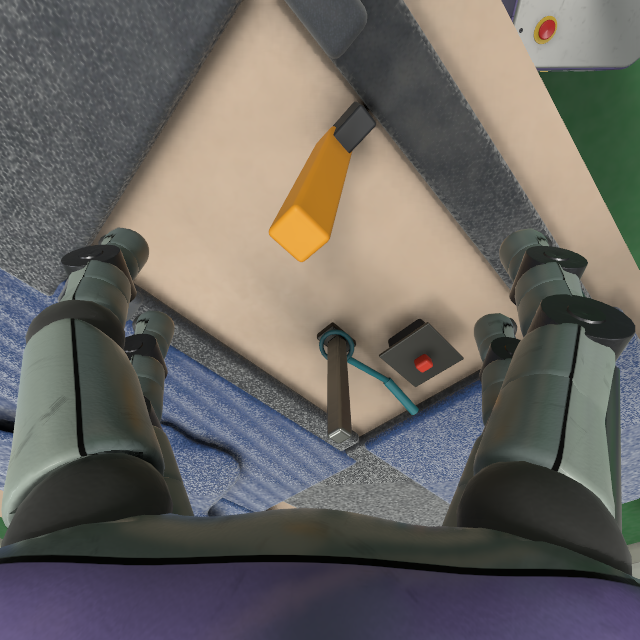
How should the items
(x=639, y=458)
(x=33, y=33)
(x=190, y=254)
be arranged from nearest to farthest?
(x=33, y=33), (x=190, y=254), (x=639, y=458)

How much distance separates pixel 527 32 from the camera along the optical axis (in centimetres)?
73.6

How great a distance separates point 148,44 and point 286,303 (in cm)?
34.0

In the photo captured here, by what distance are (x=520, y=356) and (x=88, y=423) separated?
0.078 meters

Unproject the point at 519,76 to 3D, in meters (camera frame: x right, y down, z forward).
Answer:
(0.216, -0.264, 0.359)

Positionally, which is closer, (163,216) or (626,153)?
(163,216)

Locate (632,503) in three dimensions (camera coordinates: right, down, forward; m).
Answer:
(2.251, 1.322, 2.384)

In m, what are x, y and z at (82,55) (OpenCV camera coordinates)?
(-0.236, -0.263, 0.329)

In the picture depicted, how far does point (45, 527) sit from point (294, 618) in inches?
1.26

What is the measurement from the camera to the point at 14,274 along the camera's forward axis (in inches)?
18.67

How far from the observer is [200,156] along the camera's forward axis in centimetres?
41.1

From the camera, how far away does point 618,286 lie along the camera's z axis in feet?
1.650

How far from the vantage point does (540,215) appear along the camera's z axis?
444 millimetres

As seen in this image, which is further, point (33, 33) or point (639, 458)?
point (639, 458)

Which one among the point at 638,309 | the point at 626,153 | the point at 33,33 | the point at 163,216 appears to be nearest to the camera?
the point at 33,33

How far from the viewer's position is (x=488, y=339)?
0.130m

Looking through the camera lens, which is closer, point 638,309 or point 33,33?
point 33,33

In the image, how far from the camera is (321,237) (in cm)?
20.9

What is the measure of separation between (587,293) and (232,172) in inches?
20.92

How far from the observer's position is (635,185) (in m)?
1.148

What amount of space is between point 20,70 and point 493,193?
53.1 cm

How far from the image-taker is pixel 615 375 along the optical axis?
0.068 m

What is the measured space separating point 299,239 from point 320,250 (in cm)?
27.2
